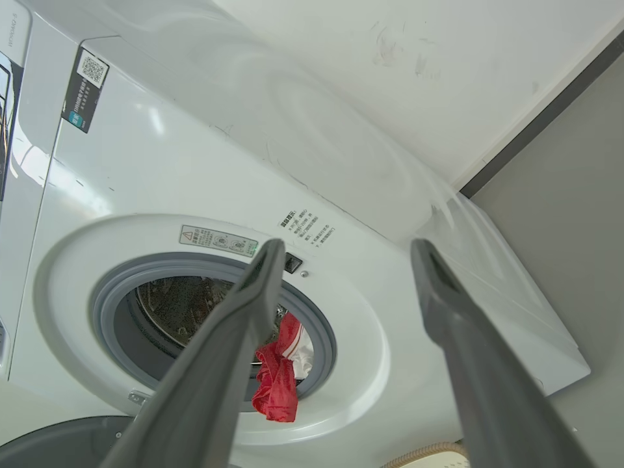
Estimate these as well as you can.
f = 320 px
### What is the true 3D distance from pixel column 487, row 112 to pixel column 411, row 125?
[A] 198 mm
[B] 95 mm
A

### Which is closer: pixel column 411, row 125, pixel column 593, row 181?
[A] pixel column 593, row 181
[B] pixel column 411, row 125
A

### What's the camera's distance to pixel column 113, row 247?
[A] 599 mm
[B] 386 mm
B

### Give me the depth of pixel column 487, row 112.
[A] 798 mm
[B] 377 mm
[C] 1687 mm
A

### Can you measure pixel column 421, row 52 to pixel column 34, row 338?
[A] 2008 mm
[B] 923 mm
B

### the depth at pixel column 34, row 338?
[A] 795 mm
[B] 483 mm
B

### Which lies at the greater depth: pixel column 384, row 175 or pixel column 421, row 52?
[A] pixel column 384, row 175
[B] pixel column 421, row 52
B

